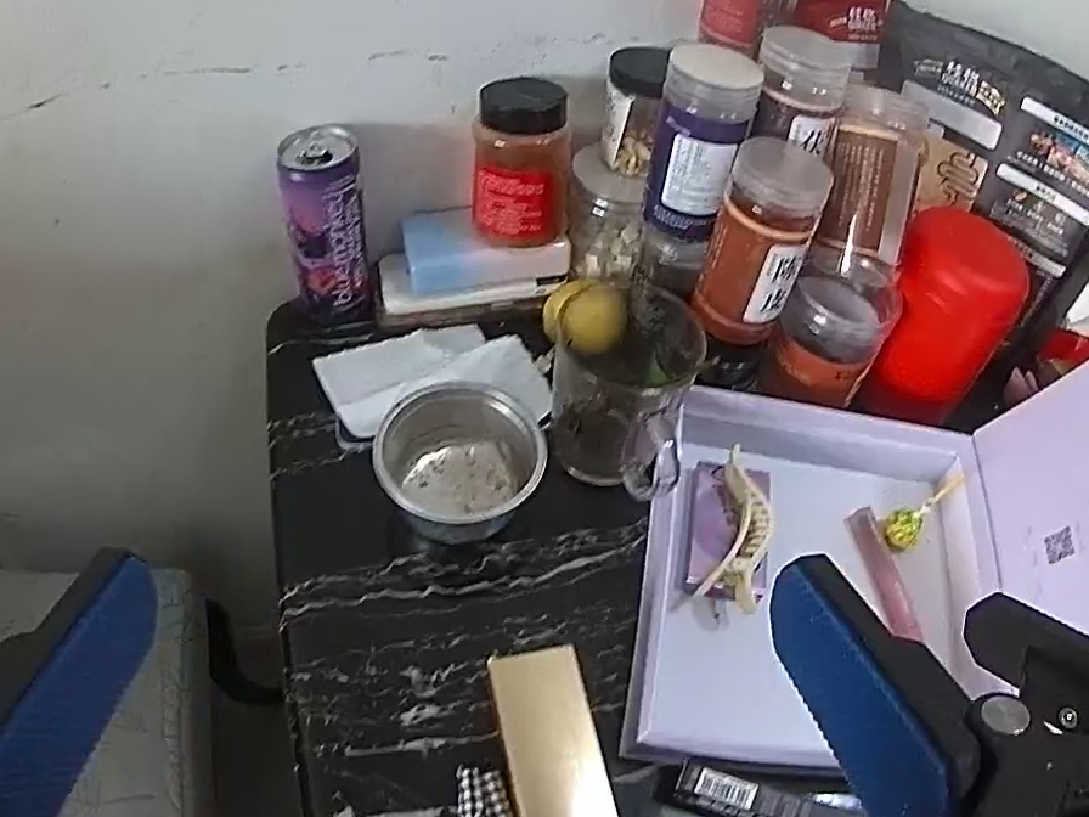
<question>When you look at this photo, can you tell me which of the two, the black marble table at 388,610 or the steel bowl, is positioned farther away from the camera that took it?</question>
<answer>the steel bowl</answer>
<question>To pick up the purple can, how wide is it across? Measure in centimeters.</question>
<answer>approx. 5.3 cm</answer>
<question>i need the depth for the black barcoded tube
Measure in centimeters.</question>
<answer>approx. 30.2 cm</answer>
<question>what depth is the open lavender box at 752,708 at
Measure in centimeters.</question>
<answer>approx. 35.9 cm</answer>
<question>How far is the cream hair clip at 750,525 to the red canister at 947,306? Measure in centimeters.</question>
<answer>approx. 19.5 cm</answer>
